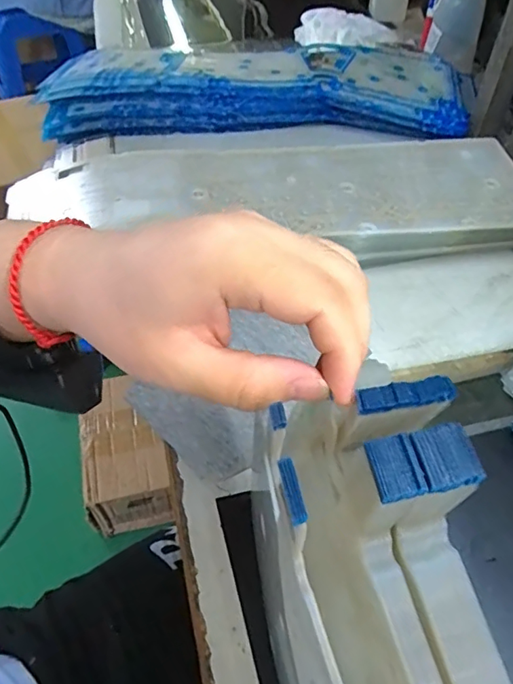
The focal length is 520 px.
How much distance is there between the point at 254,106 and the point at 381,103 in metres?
0.139

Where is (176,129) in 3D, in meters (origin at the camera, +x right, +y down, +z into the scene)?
(-0.091, -0.240, 0.583)

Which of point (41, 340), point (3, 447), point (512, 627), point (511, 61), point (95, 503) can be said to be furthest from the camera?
point (3, 447)

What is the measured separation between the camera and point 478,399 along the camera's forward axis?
0.377 metres

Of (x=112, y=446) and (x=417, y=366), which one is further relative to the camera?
(x=112, y=446)

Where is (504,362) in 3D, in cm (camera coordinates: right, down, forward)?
(19.0, 1.6, 39.5)

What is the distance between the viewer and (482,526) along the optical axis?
0.308 metres

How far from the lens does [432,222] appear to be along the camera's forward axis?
0.416m

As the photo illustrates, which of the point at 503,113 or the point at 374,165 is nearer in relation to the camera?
the point at 374,165

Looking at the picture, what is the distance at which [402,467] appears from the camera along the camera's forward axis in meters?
0.168

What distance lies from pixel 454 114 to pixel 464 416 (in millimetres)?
362

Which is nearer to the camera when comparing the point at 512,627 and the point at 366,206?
the point at 512,627

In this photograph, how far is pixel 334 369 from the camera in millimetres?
185

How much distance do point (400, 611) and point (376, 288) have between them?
30.1 centimetres

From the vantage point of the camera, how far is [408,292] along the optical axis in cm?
43.7

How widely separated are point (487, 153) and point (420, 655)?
45.6 centimetres

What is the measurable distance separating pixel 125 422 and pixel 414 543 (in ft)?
3.191

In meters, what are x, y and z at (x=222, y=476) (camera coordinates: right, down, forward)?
(-0.021, 0.083, 0.317)

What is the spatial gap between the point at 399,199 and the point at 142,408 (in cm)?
26.7

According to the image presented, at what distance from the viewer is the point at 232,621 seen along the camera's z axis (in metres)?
0.271

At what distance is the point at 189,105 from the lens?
1.840ft

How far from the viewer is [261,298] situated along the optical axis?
17.5cm

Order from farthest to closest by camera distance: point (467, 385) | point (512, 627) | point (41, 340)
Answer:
point (467, 385), point (512, 627), point (41, 340)
